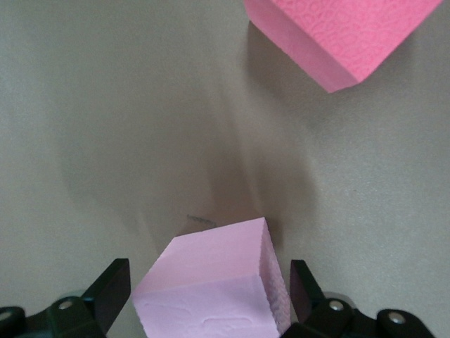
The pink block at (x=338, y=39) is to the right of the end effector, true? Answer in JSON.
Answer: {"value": true}
